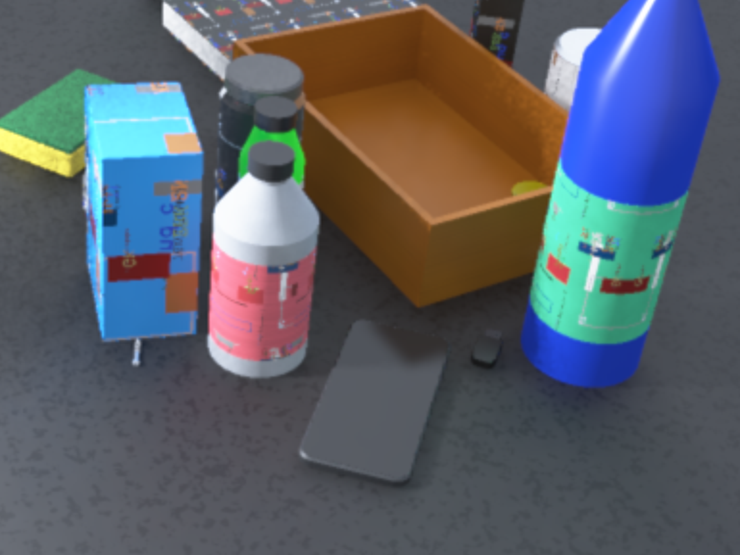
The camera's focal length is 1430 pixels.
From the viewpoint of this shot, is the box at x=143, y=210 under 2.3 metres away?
yep

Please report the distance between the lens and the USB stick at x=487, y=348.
It's about 1.020 metres away.

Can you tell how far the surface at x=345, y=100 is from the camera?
1.299 metres, roughly.

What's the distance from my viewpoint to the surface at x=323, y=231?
1.133 metres.

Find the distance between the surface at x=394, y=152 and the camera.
Looks like 1.235 metres.

